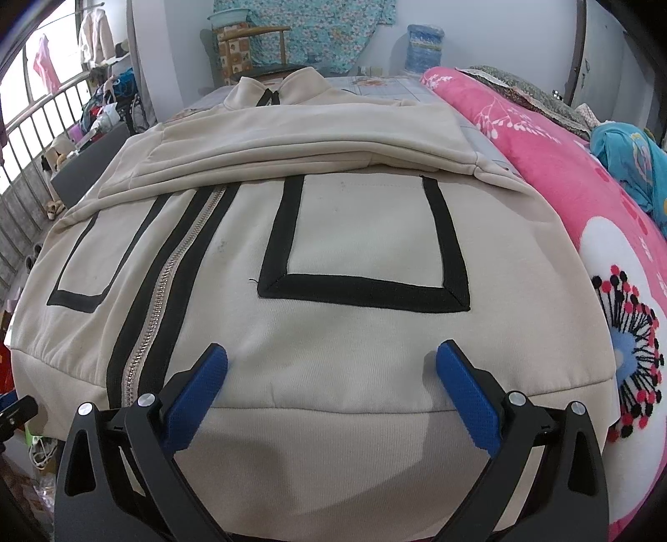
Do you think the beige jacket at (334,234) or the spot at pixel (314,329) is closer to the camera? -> The spot at pixel (314,329), I think.
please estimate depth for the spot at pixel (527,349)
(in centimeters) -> It's roughly 10.4 cm from the lens.
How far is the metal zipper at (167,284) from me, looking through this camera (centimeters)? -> Looks like 13.7 cm.
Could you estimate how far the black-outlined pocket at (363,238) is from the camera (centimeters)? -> The black-outlined pocket at (363,238) sits about 15.7 cm away.
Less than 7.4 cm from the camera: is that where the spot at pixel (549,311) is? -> no
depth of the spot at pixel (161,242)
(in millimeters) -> It's 158 mm away.
